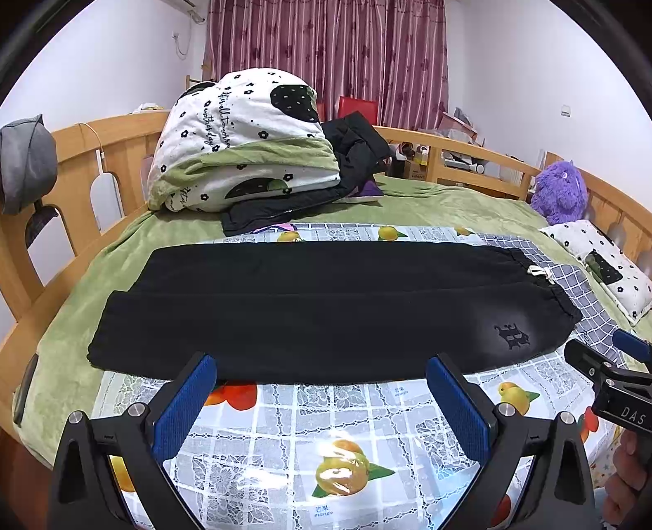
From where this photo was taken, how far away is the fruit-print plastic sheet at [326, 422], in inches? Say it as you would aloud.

Nine inches

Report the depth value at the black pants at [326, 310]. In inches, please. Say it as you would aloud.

Fourteen inches

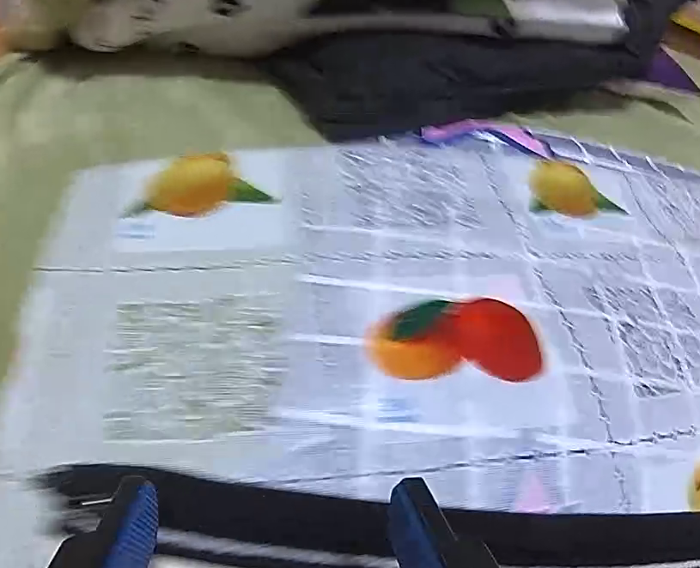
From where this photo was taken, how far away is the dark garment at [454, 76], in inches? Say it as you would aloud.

Sixteen inches

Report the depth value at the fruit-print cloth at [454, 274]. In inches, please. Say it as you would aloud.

Eleven inches

